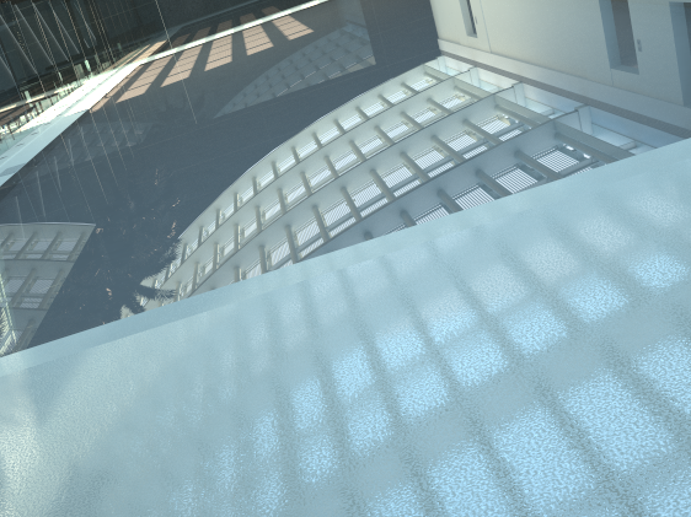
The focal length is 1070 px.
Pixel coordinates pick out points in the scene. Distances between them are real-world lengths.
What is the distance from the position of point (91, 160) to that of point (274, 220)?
8028 mm

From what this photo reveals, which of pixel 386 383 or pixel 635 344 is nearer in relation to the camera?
pixel 635 344

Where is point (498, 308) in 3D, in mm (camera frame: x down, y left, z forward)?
(211, -624, 4479)

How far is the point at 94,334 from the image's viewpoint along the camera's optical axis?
6.13 metres

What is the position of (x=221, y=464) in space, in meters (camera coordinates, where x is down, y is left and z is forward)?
(0.72, 0.44, 3.74)

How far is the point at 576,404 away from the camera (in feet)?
11.2

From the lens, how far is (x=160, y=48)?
4141cm

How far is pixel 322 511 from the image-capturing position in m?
3.19

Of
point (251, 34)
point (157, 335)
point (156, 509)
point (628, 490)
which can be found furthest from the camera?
point (251, 34)

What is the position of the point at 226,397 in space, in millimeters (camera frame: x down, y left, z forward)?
(566, 488, 4394)

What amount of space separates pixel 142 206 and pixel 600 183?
5.15 meters

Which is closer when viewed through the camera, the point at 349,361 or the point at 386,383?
the point at 386,383

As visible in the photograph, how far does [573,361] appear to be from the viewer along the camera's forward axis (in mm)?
3750

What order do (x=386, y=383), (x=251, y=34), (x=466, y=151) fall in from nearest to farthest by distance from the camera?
(x=386, y=383) < (x=466, y=151) < (x=251, y=34)

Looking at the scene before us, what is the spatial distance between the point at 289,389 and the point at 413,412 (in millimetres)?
721

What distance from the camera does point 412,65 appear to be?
45.3 ft

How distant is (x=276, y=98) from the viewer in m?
15.1

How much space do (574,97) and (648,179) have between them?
3064mm

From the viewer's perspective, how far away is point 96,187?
12.2 metres

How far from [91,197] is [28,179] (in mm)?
3974

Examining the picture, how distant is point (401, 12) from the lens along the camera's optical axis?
22.8 metres

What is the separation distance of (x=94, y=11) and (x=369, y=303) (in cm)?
3738

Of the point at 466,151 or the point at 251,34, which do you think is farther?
the point at 251,34
